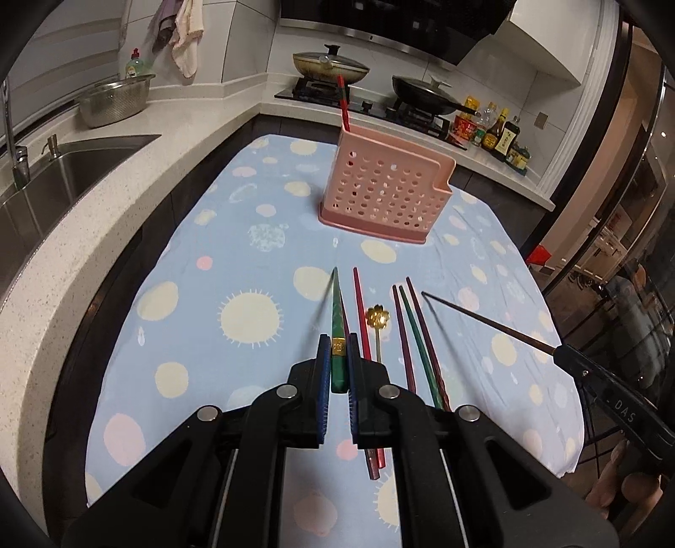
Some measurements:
**Question:** Can you tell me whether the point at (479, 278) or the point at (358, 271) is closer to the camera?
**Answer:** the point at (358, 271)

**Question:** Please determine how far apart the point at (472, 351) and the point at (132, 400) are.
**Answer:** 38.3 centimetres

**Question:** Is it the point at (212, 345) or the point at (250, 257) that's farther from the camera?
**Answer:** the point at (250, 257)

